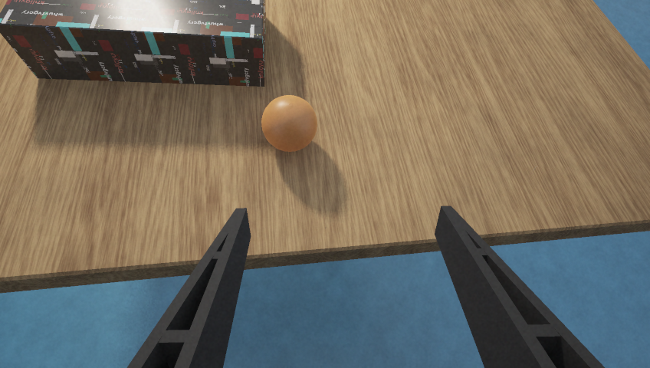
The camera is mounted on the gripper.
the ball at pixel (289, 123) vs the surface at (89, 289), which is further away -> It's the surface at (89, 289).
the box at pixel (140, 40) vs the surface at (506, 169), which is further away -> It's the surface at (506, 169).
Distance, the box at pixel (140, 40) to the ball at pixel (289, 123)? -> Roughly 13.1 centimetres.
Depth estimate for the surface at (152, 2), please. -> The camera is 26.3 centimetres from the surface at (152, 2).
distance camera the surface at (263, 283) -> The depth is 95.3 centimetres.
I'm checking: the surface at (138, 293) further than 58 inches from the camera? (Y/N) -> N.
